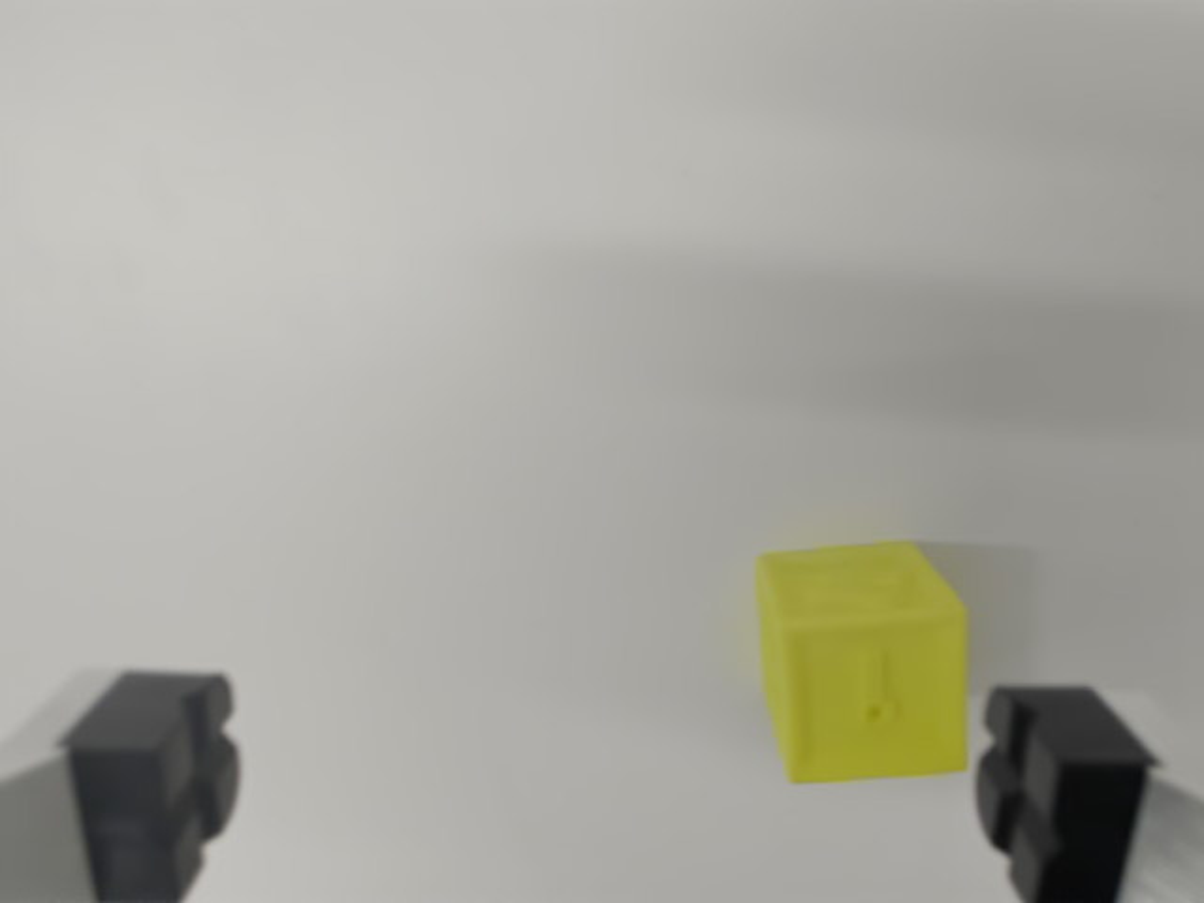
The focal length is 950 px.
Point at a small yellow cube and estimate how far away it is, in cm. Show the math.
Position in the image: (862, 625)
Endpoints: (857, 547), (874, 776)
Span in the image = √((874 − 857)² + (776 − 547)²) = 230 px
True span ≈ 7.2 cm
Distance = focal length × true span ÷ span in the image = 950 × 7.2 ÷ 230 = 29.7 cm
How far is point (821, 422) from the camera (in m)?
0.312
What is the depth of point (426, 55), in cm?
28.1
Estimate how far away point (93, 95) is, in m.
0.285
